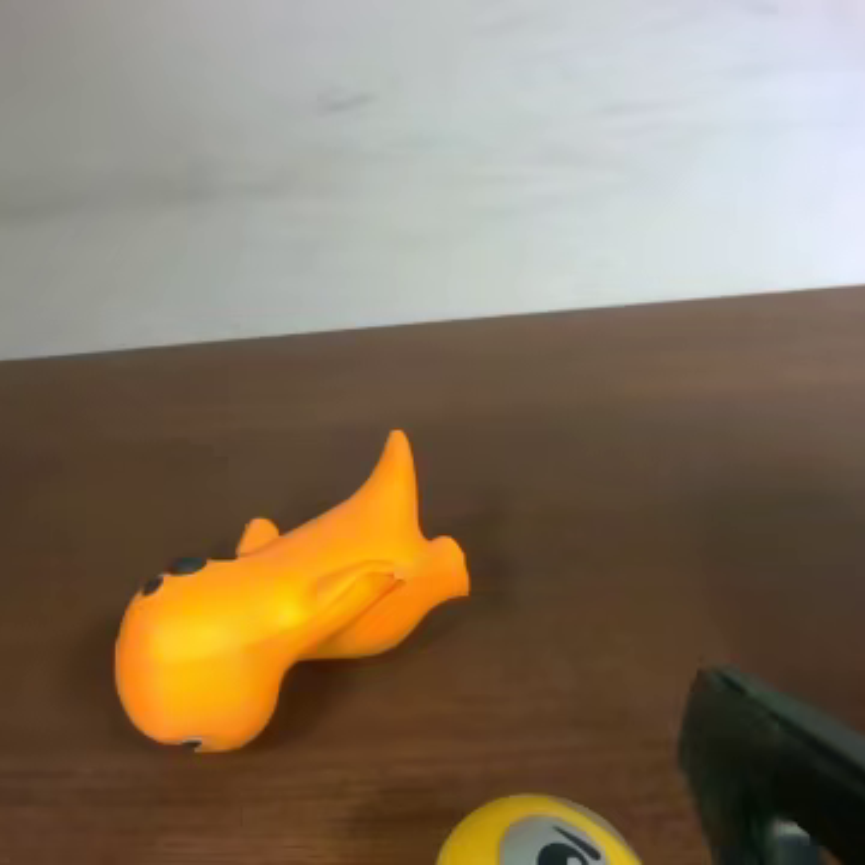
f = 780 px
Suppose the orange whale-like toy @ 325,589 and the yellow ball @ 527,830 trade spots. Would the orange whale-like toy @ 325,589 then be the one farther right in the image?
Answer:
yes
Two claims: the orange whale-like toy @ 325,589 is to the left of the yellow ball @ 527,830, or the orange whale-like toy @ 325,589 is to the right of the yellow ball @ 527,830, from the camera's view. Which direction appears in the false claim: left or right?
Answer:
right
